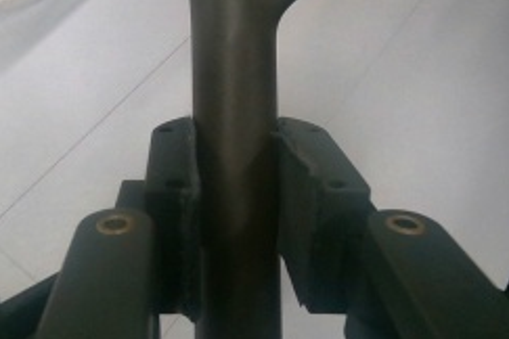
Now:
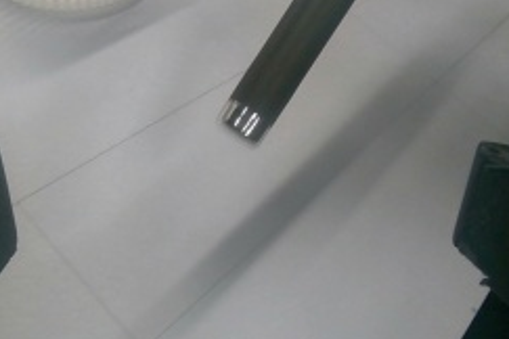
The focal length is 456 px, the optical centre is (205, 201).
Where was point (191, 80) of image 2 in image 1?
[149, 45]
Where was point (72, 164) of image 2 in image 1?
[33, 175]
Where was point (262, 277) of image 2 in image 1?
hidden
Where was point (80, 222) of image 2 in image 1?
[52, 238]
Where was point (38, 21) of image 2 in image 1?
out of view
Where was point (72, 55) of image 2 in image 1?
[14, 52]
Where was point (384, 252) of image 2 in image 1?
[400, 193]
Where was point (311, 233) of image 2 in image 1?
hidden
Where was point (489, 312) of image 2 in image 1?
out of view
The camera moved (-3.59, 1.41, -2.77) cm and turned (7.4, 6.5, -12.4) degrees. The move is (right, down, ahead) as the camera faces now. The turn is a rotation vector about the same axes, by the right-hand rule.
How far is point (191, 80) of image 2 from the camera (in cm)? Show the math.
Same point in image 1: (149, 45)
Lens distortion: small
Corrected for the turn = (149, 45) rotated by (-7.4, -6.5, 12.4) degrees = (127, 92)
Shift in x = 127 - 191 = -64 px
Pixels from centre = 127 - 205 = -78 px
Depth = (focal length × move right - pixels from centre × move ahead) / shift = (456 × (-3.59) - (-78) × (-2.77)) / (-64) = (-1637.04 - 216.06) / (-64) = -1853.1 / (-64) = 29.0 cm
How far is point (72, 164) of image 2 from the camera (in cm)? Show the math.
Same point in image 1: (33, 175)
Lens distortion: small
Corrected for the turn = (33, 175) rotated by (-7.4, -6.5, 12.4) degrees = (-24, 190)
Shift in x = -24 - 72 = -96 px
Pixels from centre = -24 - 205 = -229 px
Depth = (focal length × move right - pixels from centre × move ahead) / shift = (456 × (-3.59) - (-229) × (-2.77)) / (-96) = (-1637.04 - 634.33) / (-96) = -2271.37 / (-96) = 23.7 cm
